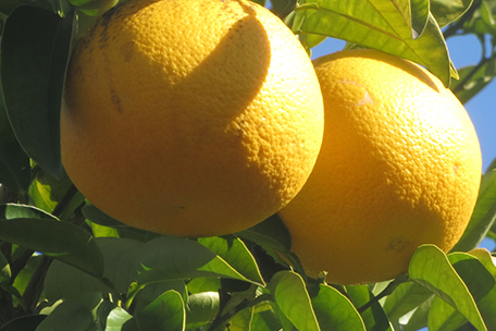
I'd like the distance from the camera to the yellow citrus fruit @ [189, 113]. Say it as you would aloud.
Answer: Forty-five centimetres
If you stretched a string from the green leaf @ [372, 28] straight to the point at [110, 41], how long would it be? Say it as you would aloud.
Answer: Thirteen centimetres
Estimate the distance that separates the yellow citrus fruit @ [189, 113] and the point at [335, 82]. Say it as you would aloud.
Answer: Nine centimetres
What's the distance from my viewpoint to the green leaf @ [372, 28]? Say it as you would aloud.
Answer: Fifty-four centimetres
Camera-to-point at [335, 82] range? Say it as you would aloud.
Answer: Fifty-two centimetres
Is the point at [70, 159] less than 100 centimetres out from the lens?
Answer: Yes
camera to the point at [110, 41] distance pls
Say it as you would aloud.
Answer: Forty-six centimetres
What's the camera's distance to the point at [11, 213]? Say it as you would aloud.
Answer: Forty-eight centimetres
